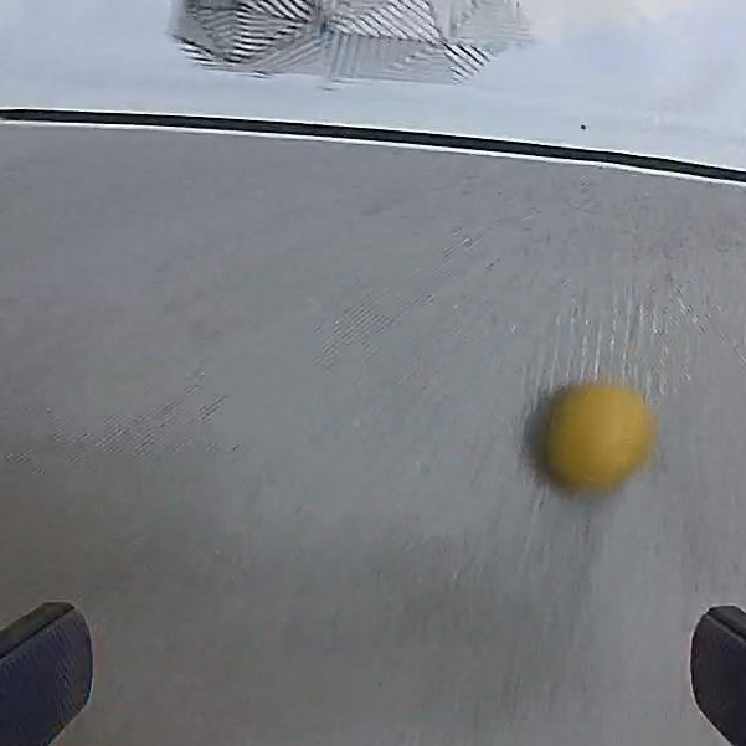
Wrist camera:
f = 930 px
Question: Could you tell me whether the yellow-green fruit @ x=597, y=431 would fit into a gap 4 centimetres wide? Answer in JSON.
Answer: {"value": true}

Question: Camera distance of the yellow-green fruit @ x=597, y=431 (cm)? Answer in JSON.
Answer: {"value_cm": 23.3}

